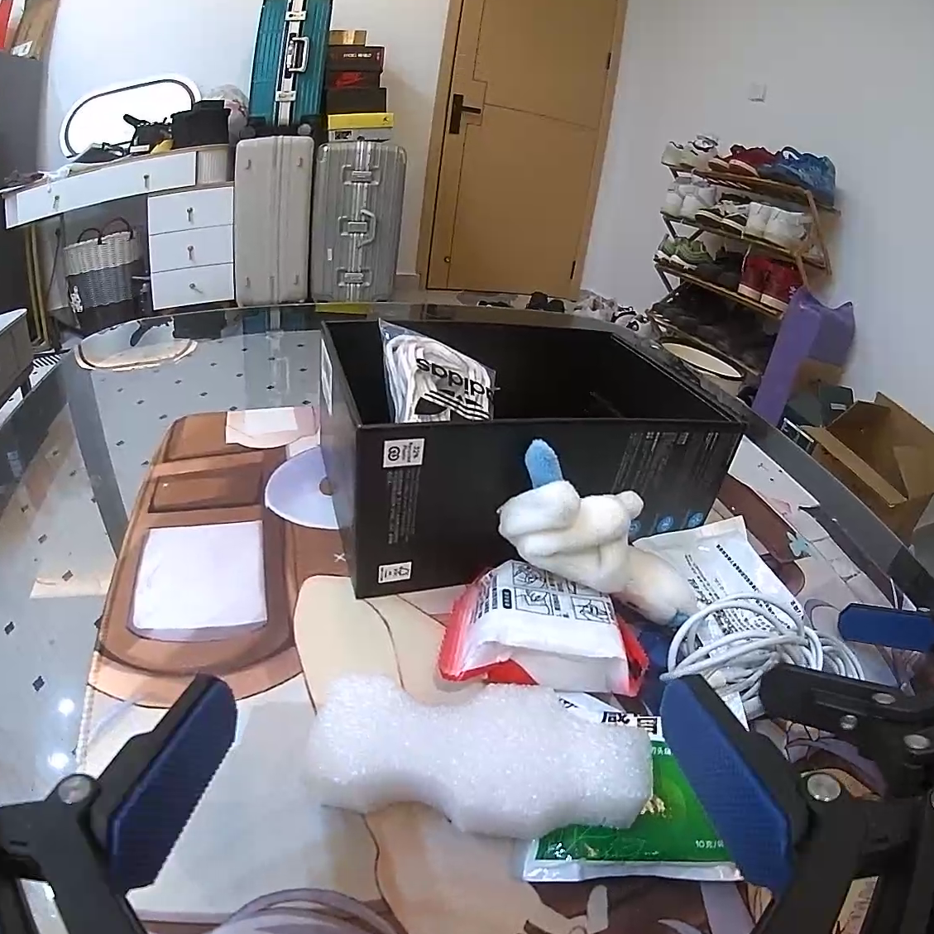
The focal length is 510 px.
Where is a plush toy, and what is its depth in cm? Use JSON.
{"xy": [561, 531], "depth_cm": 16.3}
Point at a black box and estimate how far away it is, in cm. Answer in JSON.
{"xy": [381, 471], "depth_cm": 16.0}
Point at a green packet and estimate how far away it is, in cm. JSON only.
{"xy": [671, 837], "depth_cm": 11.9}
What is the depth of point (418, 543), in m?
0.185
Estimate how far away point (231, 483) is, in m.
0.243
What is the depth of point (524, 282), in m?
2.508
